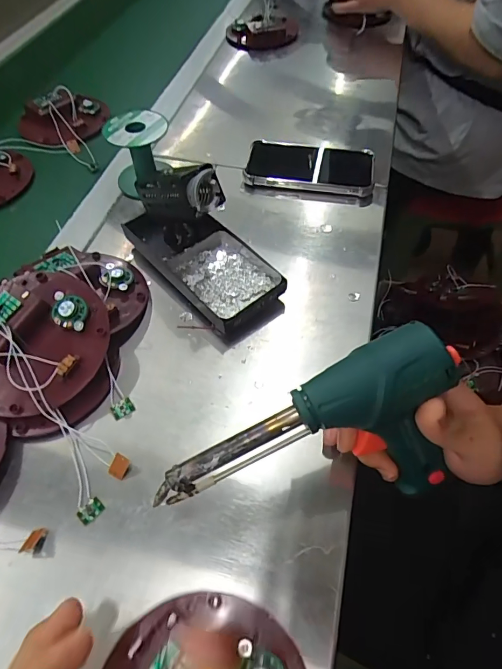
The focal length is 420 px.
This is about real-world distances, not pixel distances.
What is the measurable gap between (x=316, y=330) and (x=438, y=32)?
2.208ft

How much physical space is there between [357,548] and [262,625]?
188mm

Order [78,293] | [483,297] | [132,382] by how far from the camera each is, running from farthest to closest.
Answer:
[483,297], [132,382], [78,293]

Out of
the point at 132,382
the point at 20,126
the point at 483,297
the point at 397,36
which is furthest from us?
the point at 397,36

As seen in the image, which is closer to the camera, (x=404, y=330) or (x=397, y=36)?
(x=404, y=330)

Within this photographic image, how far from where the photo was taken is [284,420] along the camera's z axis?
0.237 metres

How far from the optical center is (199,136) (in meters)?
0.575

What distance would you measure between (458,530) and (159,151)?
0.541 meters

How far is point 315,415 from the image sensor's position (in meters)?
0.230

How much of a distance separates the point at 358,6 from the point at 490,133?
0.320 metres

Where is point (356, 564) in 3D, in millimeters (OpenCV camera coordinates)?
(101, 220, 404)

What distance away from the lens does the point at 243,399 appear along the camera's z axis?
343 millimetres

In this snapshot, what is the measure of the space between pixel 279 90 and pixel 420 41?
10.67 inches

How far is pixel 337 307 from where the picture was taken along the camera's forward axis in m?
0.394

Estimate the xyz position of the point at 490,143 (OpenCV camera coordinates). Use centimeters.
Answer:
(44.2, -35.2, 77.9)

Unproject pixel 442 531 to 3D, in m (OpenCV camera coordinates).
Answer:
(0.181, 0.187, 0.401)

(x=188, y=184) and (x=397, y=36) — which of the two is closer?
(x=188, y=184)

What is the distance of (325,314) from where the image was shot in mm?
388

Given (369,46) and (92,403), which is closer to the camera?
(92,403)

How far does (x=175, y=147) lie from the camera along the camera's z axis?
550mm

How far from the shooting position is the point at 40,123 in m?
0.579

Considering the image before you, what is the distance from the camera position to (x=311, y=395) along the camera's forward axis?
233 mm

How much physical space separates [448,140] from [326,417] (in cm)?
74.5
